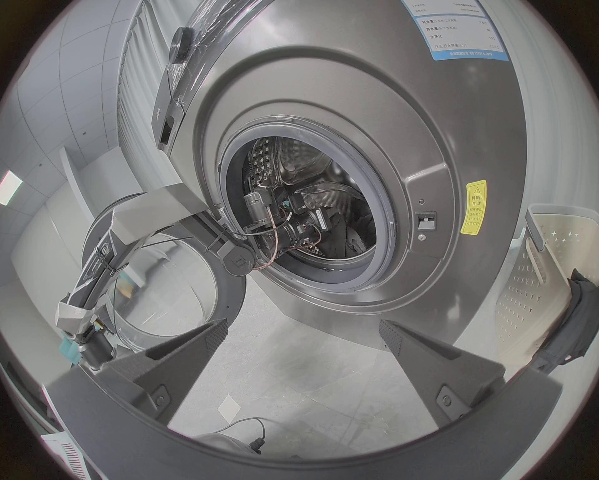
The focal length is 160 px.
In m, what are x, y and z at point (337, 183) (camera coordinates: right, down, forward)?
(0.116, -0.171, 0.481)

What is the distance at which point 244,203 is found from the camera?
355mm

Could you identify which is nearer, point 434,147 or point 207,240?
point 434,147

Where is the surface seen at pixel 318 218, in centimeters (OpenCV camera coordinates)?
(3.5, -3.9, 31.2)

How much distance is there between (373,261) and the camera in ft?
0.69

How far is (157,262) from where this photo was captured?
29.5cm

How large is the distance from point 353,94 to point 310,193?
458 millimetres

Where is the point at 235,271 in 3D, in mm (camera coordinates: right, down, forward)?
(-111, 56, 263)

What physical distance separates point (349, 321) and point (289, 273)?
19.4 centimetres

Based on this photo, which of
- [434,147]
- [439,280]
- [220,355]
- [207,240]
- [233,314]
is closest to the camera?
[434,147]

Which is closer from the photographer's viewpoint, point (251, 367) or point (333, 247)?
point (333, 247)

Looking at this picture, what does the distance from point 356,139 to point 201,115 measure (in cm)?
23.3

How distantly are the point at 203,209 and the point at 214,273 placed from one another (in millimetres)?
195

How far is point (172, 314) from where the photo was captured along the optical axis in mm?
341

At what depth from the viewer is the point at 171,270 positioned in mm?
316

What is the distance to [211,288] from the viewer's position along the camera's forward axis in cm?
37.2

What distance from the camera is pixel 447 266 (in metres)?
0.15

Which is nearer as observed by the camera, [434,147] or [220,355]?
[434,147]

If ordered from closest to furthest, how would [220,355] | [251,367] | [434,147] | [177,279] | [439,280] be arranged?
[434,147] < [439,280] < [177,279] < [251,367] < [220,355]

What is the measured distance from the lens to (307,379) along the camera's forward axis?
43.0cm

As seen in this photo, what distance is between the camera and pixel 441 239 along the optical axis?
0.14 metres

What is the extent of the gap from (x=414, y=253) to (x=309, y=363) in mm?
524

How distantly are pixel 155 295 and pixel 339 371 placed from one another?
22.42 inches
